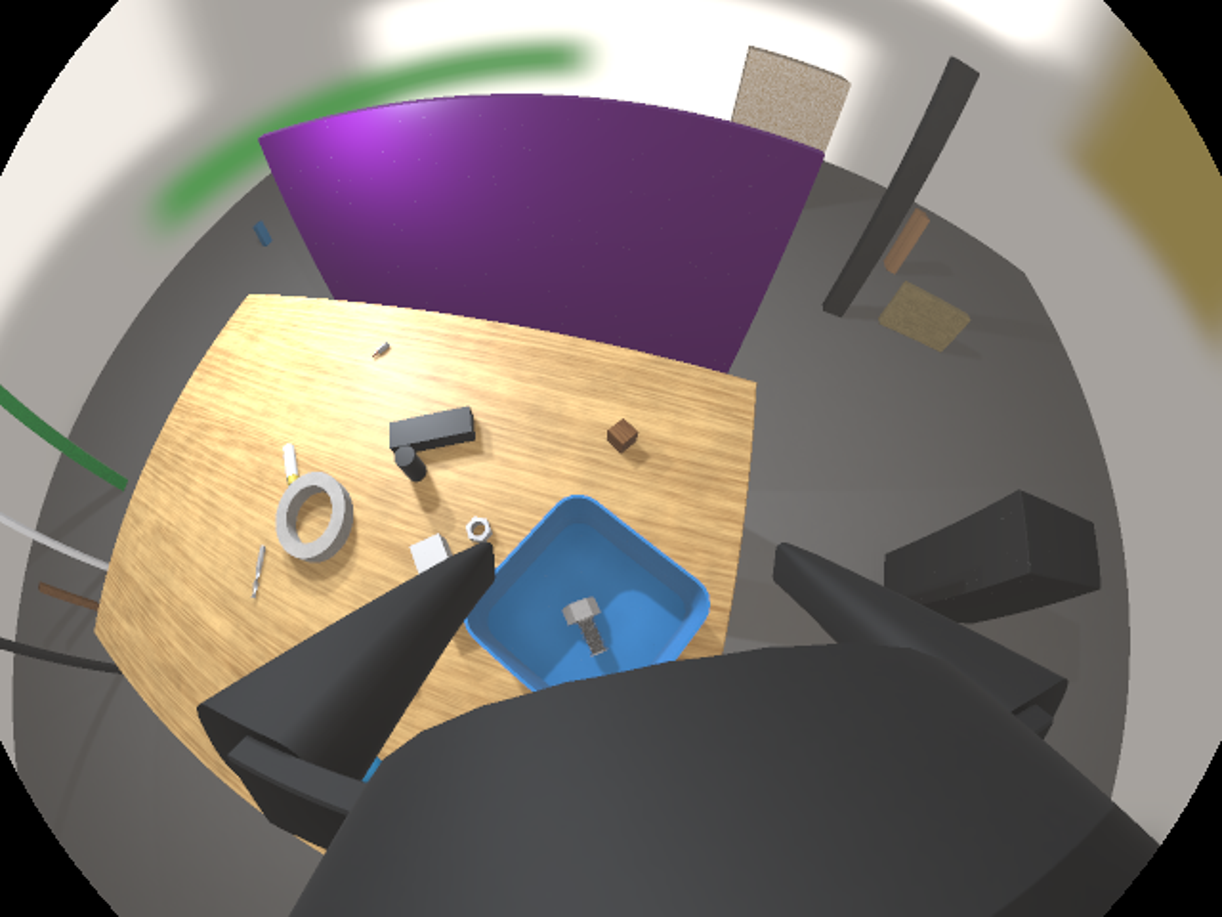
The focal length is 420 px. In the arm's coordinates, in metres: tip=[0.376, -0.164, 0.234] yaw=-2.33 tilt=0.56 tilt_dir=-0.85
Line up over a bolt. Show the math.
Bolt: pixel (583, 619)
Where the gripper would land: (599, 619)
Error right in the image ≈ -0.018 m
Error up in the image ≈ -0.002 m
Image right, in the arm's axes = (cos(yaw), sin(yaw)) = (cos(-2.33), sin(-2.33)) = (-0.688, -0.725)
Image up, in the arm's axes = (-sin(yaw), cos(yaw)) = (0.725, -0.688)
Move = error right × image right + error up × image up = -0.018 × (-0.688, -0.725) + (-0.002) × (0.725, -0.688) = (0.011, 0.014) m
Goal = tip + move = (0.376, -0.164) + (0.011, 0.014) = (0.387, -0.150) m
Distance to move = √(0.011² + 0.014²) = 0.018 m
Lined up before the move (within 0.02 m)? 0.018 < 0.02, so yes
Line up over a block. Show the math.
Block: pixel (621, 436)
Where the gripper would land: (599, 619)
Error right in the image ≈ 0.022 m
Error up in the image ≈ 0.208 m
Image right, in the arm's axes = (cos(yaw), sin(yaw)) = (cos(-2.33), sin(-2.33)) = (-0.688, -0.725)
Image up, in the arm's axes = (-sin(yaw), cos(yaw)) = (0.725, -0.688)
Move = error right × image right + error up × image up = 0.022 × (-0.688, -0.725) + 0.208 × (0.725, -0.688) = (0.136, -0.159) m
Goal = tip + move = (0.376, -0.164) + (0.136, -0.159) = (0.512, -0.323) m
Distance to move = √(0.136² + (-0.159)²) = 0.209 m
Lined up before the move (within 0.02 m)? 0.209 ≥ 0.02, so no
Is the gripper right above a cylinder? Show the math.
Cylinder: pixel (411, 463)
Where the gripper would land: (599, 619)
Error right in the image ≈ -0.219 m
Error up in the image ≈ 0.156 m
Image right, in the arm's axes = (cos(yaw), sin(yaw)) = (cos(-2.33), sin(-2.33)) = (-0.688, -0.725)
Image up, in the arm's axes = (-sin(yaw), cos(yaw)) = (0.725, -0.688)
Move = error right × image right + error up × image up = -0.219 × (-0.688, -0.725) + 0.156 × (0.725, -0.688) = (0.264, 0.051) m
Goal = tip + move = (0.376, -0.164) + (0.264, 0.051) = (0.640, -0.113) m
Distance to move = √(0.264² + 0.051²) = 0.269 m
Lined up (within 0.02 m)? 0.269 ≥ 0.02, so no
